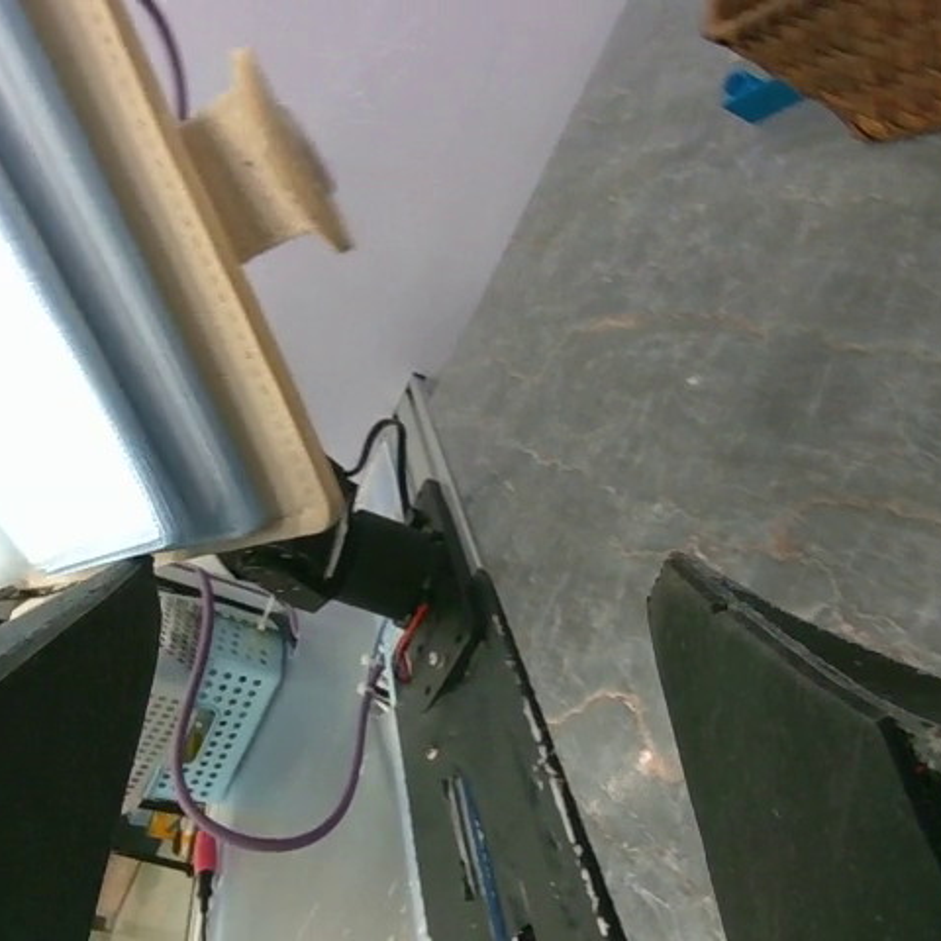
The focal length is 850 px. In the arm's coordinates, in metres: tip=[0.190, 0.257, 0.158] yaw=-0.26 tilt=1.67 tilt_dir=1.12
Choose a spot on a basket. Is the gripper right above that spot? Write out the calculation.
Basket: pixel (916, 67)
Going straight down, the gripper lands at: (404, 568)
Error right in the picture ~ 0.110 m
Error up in the picture ~ 0.170 m
Picture right, in the arm's axes = (cos(yaw), sin(yaw)) = (cos(-0.26), sin(-0.26)) = (0.966, -0.257)
Picture up, in the arm's axes = (-sin(yaw), cos(yaw)) = (0.257, 0.966)
Move = error right * picture right + error up * picture up = 0.110 * (0.966, -0.257) + 0.170 * (0.257, 0.966) = (0.150, 0.136) m
New position = tip + move = (0.190, 0.257) + (0.150, 0.136) = (0.340, 0.393) m
Distance to move = sqrt(0.150**2 + 0.136**2) = 0.202 m
Lined up (within 0.02 m)? 0.202 >= 0.02, so no
